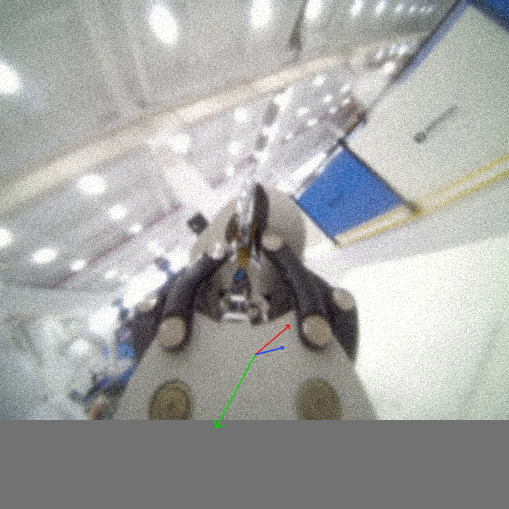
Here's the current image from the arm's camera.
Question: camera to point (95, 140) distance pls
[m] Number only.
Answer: 2.84

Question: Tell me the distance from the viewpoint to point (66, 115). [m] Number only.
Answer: 2.64

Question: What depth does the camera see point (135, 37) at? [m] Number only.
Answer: 2.49

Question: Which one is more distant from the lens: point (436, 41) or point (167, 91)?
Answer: point (167, 91)

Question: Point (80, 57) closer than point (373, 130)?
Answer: nope

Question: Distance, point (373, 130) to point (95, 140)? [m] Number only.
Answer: 3.78

